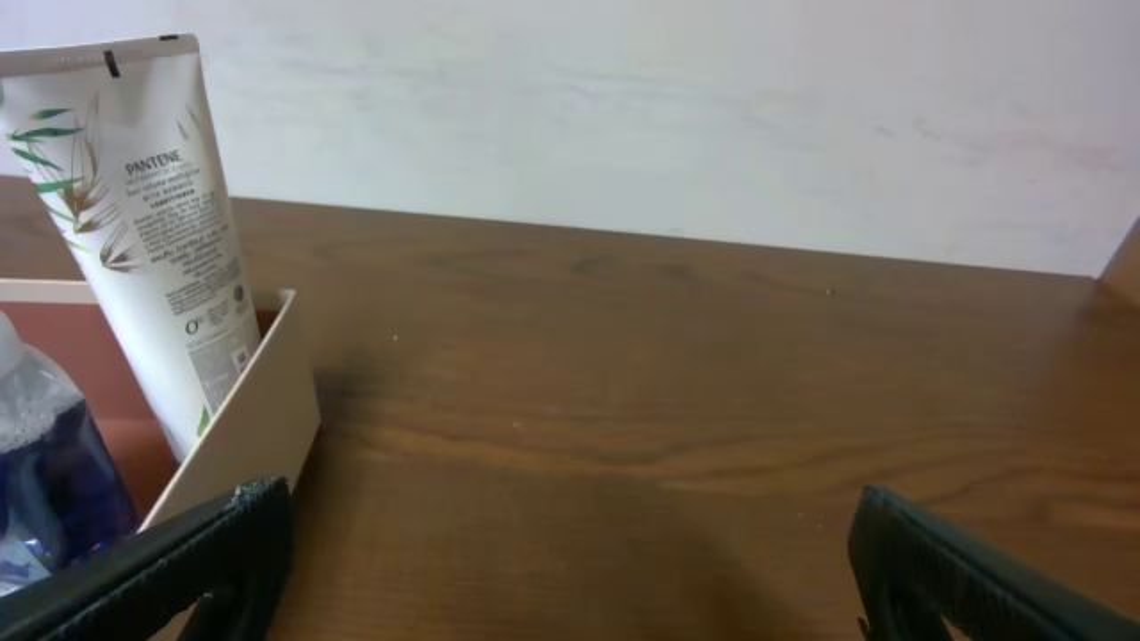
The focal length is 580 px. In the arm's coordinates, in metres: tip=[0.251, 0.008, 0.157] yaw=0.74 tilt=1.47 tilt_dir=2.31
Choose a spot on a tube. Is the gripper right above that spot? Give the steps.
Tube: at (104, 107)
Where the gripper would land: below the picture
Offset right in the picture ~ -0.161 m
Offset up in the picture ~ 0.141 m
Picture right, in the arm's axes = (cos(yaw), sin(yaw)) = (cos(0.74), sin(0.74)) = (0.738, 0.674)
Picture up, in the arm's axes = (-sin(yaw), cos(yaw)) = (-0.674, 0.738)
Move = offset right * picture right + offset up * picture up = -0.161 * (0.738, 0.674) + 0.141 * (-0.674, 0.738) = (-0.214, -0.004) m
New position = tip + move = (0.251, 0.008) + (-0.214, -0.004) = (0.037, 0.004) m
Distance to move = sqrt((-0.214)**2 + (-0.004)**2) = 0.214 m
Lined up (within 0.02 m)? 0.214 >= 0.02, so no
